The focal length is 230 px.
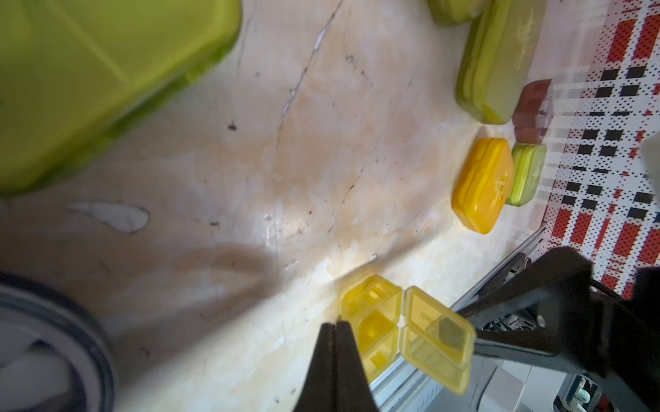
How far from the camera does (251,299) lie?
0.103 metres

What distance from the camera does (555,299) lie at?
0.406 ft

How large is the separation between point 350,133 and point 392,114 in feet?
0.102

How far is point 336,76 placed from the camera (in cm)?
10.1

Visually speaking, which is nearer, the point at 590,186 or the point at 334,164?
the point at 334,164

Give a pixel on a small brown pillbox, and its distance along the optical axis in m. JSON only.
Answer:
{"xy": [534, 110], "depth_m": 0.226}

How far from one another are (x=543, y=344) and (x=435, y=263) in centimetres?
9.0

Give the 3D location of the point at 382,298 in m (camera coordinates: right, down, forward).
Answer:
(0.030, 0.052, 0.135)

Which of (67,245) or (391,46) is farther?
(391,46)

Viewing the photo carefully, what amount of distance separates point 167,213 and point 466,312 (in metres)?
0.157

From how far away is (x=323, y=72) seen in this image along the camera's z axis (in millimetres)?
96

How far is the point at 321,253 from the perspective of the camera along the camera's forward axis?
123mm

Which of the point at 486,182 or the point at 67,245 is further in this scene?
the point at 486,182

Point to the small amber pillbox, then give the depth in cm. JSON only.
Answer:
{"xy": [378, 321], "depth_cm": 13.3}

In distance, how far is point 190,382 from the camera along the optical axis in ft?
0.314

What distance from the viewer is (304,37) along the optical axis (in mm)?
88

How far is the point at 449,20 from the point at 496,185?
0.140 m

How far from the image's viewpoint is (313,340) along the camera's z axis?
13.8 cm

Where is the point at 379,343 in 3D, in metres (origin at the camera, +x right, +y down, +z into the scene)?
(0.026, 0.073, 0.129)
